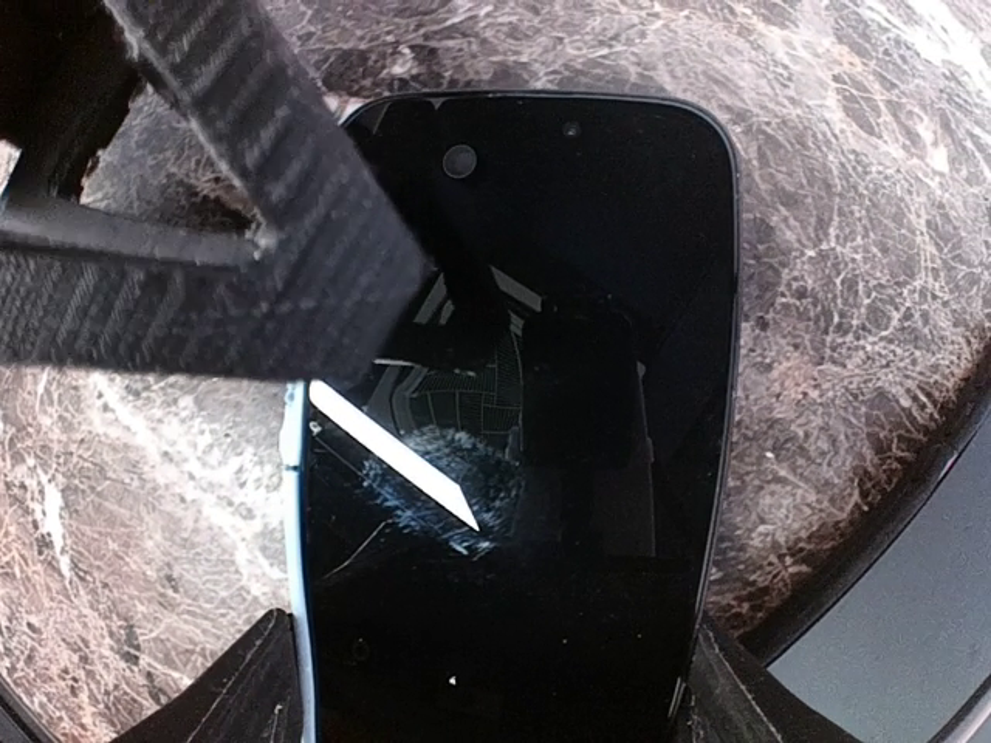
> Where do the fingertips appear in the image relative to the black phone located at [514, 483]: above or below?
below
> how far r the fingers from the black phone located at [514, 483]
approx. 3.7 cm
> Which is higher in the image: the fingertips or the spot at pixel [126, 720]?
the fingertips
